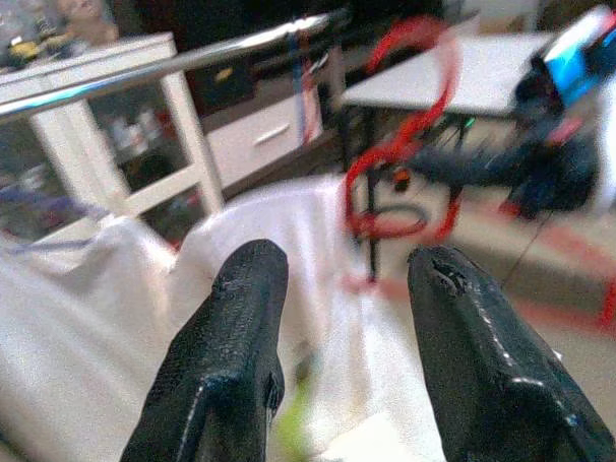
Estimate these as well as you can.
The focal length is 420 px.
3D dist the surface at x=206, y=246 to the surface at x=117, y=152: 99.9 cm
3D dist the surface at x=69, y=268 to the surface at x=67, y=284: 3.6 cm
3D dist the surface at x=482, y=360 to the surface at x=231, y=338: 3.9 cm
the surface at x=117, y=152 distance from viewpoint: 117.0 cm
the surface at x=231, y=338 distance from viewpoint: 6.4 cm
